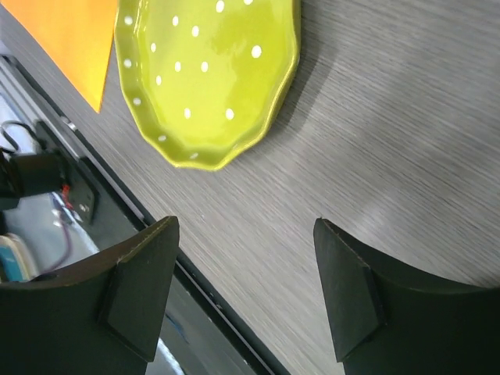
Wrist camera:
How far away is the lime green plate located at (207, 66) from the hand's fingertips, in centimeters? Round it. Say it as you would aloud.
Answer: fifteen centimetres
